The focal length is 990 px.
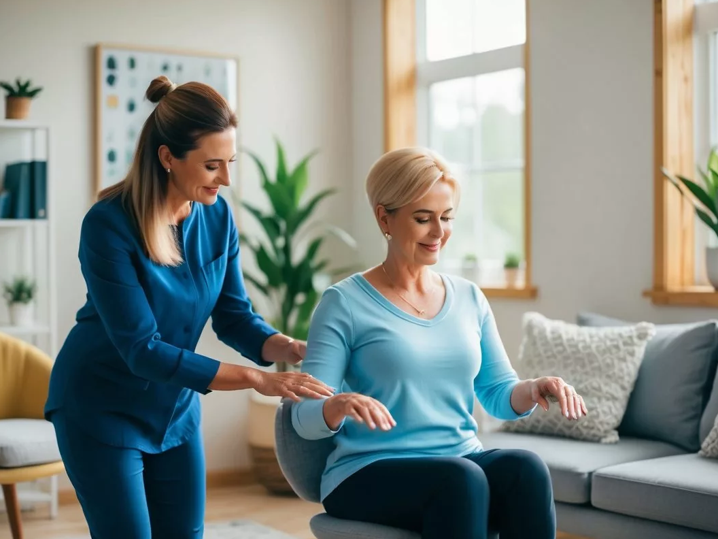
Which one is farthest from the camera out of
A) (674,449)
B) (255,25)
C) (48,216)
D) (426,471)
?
(255,25)

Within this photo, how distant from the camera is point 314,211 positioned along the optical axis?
5220mm

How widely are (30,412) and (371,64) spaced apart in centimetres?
256

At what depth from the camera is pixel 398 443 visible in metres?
1.99

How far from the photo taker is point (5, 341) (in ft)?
12.3

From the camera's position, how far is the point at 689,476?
110 inches

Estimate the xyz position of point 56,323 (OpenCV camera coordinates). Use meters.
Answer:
(-1.31, 0.23, 4.25)

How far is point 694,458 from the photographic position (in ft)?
10.0

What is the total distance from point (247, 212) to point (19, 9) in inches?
56.3

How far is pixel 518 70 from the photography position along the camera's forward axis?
456 cm

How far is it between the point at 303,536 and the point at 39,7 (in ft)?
8.54

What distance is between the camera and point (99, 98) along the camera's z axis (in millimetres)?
4546

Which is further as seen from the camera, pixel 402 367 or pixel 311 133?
pixel 311 133

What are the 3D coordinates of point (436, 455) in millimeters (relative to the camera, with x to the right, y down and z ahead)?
(154, 371, 1971)

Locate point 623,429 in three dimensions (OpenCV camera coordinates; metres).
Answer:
(0.93, 0.56, 3.47)

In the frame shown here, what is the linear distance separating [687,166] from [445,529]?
2.45 meters

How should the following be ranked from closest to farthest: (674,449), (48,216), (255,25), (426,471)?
(426,471), (674,449), (48,216), (255,25)

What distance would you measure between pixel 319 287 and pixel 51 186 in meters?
1.33

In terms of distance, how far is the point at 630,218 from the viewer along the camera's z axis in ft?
12.7

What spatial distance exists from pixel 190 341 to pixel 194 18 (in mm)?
3164

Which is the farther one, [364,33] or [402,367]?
[364,33]

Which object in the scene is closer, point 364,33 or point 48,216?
point 48,216

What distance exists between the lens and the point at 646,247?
12.5 feet
